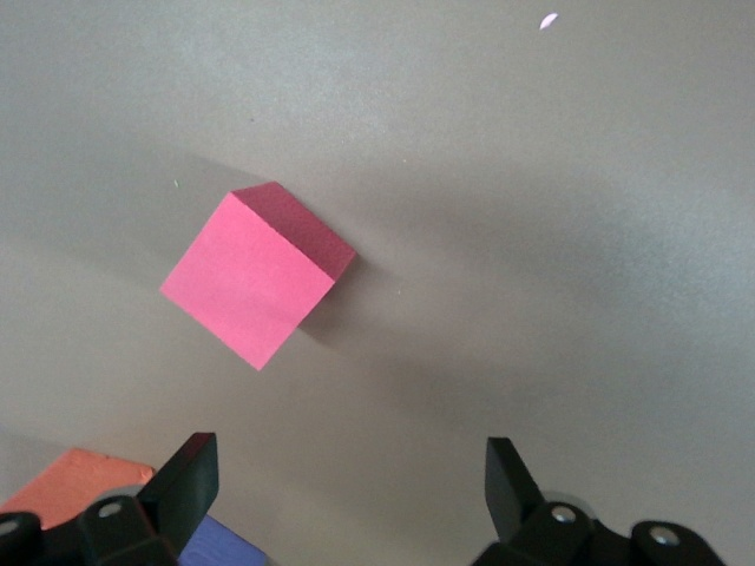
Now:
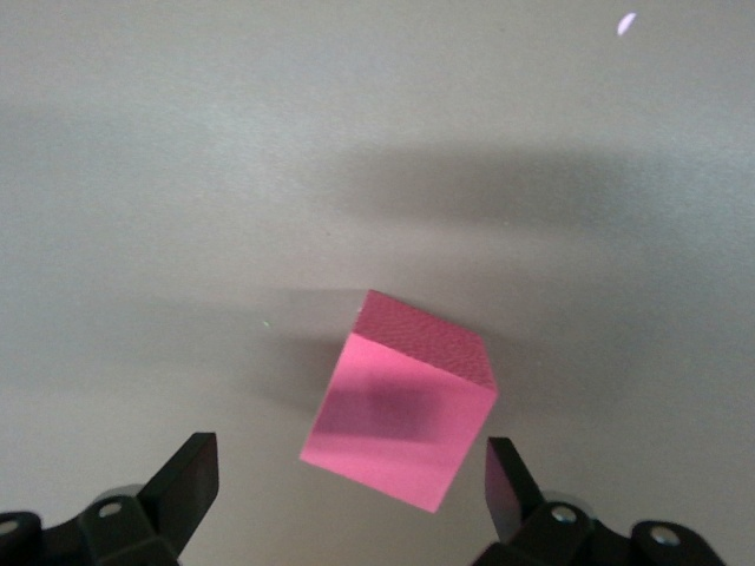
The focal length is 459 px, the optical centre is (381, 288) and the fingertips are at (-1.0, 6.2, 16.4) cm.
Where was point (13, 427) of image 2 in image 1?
out of view
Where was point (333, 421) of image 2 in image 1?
[194, 266]
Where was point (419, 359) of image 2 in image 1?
[280, 232]
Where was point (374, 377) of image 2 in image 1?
[238, 238]
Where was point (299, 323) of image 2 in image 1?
[204, 192]
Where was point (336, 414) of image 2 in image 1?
[199, 261]
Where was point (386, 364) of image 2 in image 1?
[251, 229]
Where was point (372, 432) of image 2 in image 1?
[224, 285]
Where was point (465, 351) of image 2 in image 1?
[330, 251]
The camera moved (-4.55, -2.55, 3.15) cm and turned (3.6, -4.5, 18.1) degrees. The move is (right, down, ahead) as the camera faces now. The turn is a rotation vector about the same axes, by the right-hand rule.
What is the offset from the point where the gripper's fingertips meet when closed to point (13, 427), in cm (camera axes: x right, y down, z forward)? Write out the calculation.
Same point in image 1: out of view, so can't triangulate
Estimated depth ≈ 26.2 cm
Right of the camera ≈ -21.2 cm
Down from the camera ≈ 8.1 cm
From the fingertips = (right, down, depth) - fingertips = (-21.2, 8.1, 26.2) - (-1.0, 6.2, 16.4) = (-20.2, 1.9, 9.8) cm
Would closing now pinch that exact spot? no
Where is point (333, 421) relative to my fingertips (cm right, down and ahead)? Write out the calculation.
Same point in image 1: (194, 266)
Lens distortion: small
Without the rotation = (194, 266) rotated by (-3.6, 4.5, -18.1) degrees = (241, 347)
Disparity in x = 241 - 333 = -92 px
Pixels from centre = 241 - 381 = -140 px
Depth = (focal length * move right - pixels from centre * move ahead) / disparity = (459 * (-4.55) - (-140) * 3.15) / (-92) = (-2088.45 - (-441)) / (-92) = -1647.45 / (-92) = 17.9 cm
Right of the camera = (x - centre x) * depth / focal length = (333 - 381) * 17.9 / 459 = -1.9 cm
Down from the camera = (y - centre y) * depth / focal length = (421 - 288) * 17.9 / 459 = 5.2 cm
From the fingertips = (right, down, depth) - fingertips = (-1.9, 5.2, 17.9) - (-1.0, 6.2, 16.4) = (-0.9, -1.0, 1.5) cm
Would closing now pinch that exact spot? no
